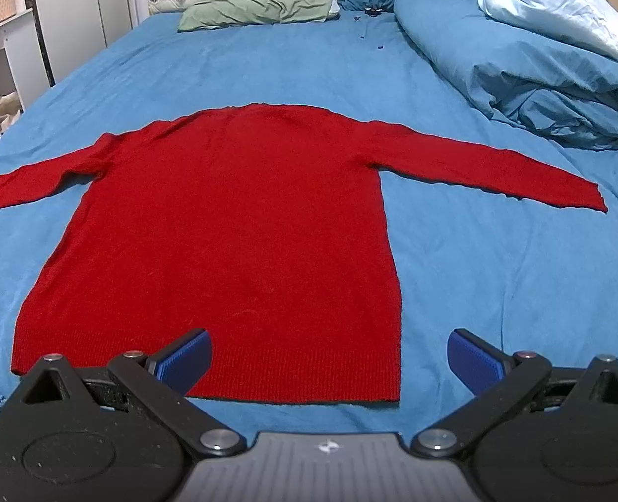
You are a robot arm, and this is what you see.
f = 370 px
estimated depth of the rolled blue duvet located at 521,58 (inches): 22.3
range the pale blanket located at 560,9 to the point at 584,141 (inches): 11.5
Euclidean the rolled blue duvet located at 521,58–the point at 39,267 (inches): 35.6
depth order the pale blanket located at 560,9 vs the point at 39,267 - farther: pale blanket located at 560,9
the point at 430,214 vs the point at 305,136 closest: point at 430,214
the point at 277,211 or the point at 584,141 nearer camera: point at 277,211
